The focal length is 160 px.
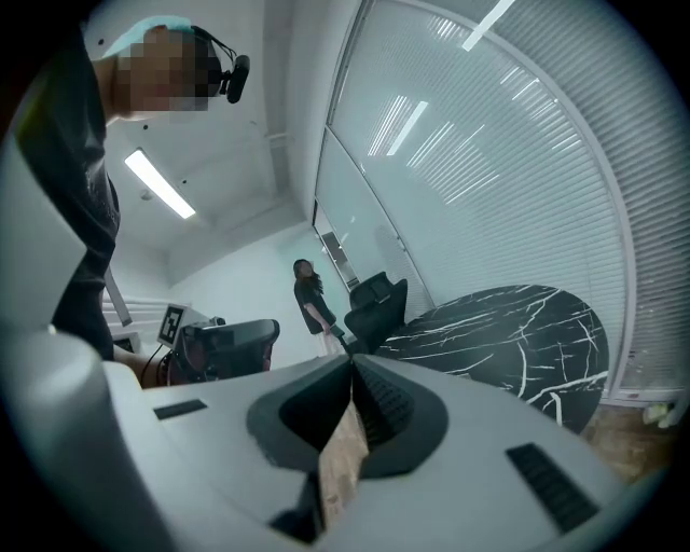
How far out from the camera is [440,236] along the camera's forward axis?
823mm

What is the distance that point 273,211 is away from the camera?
122.60 inches

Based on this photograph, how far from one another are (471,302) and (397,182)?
79.7 cm

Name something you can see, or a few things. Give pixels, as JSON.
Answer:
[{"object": "table", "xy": [507, 329]}]

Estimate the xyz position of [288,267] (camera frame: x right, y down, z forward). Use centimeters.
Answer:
(-110.4, -10.0, 290.0)

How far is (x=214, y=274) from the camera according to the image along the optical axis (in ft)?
8.296

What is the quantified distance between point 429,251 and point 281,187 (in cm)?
340.3

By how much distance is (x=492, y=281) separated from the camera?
25.00 inches

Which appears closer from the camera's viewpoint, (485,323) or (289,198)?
(485,323)

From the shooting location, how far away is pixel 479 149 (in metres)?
0.438

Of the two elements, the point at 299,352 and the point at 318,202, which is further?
the point at 299,352

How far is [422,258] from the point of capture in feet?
3.356

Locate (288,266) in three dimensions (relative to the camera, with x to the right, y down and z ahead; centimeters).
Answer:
(-110.6, -12.0, 290.3)

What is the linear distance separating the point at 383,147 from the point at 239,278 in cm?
295.7

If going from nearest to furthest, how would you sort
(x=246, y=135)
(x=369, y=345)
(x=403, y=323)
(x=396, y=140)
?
(x=396, y=140) → (x=369, y=345) → (x=403, y=323) → (x=246, y=135)

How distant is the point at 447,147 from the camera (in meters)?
0.543

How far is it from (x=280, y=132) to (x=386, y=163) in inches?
87.79

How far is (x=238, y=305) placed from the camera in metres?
2.519
